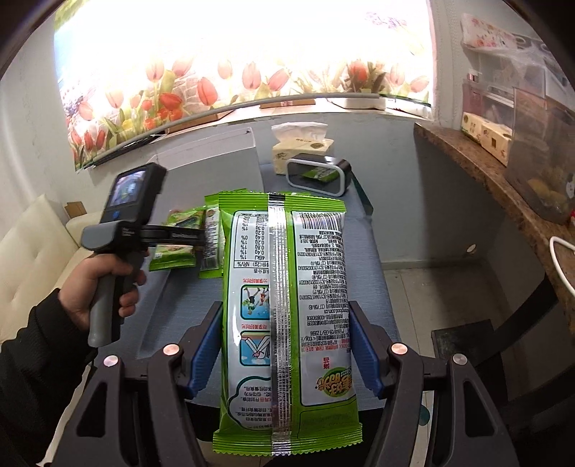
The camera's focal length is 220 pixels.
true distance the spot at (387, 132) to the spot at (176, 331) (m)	0.754
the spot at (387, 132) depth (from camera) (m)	0.583
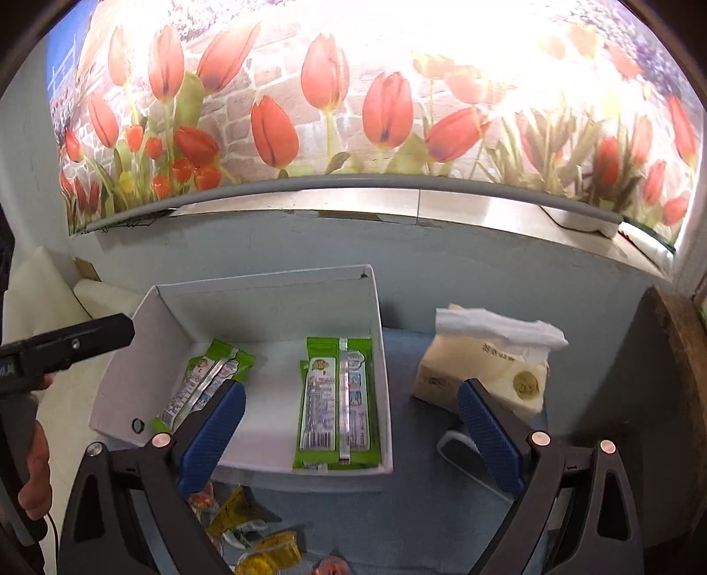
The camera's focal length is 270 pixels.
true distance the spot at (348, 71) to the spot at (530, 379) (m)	0.373
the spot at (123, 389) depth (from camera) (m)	0.217
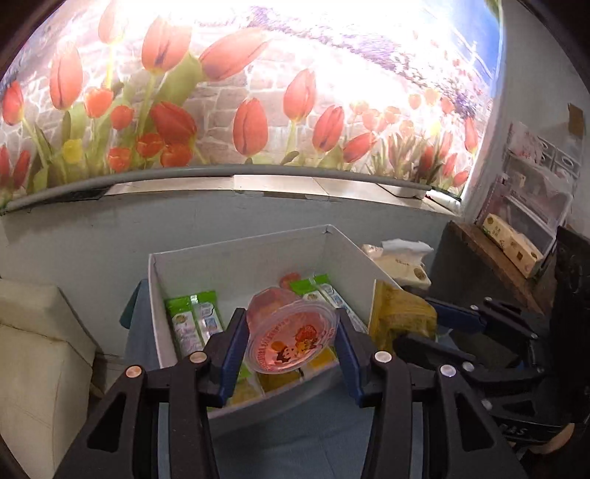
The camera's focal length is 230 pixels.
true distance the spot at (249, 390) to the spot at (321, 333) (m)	0.191
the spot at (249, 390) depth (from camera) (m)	0.234
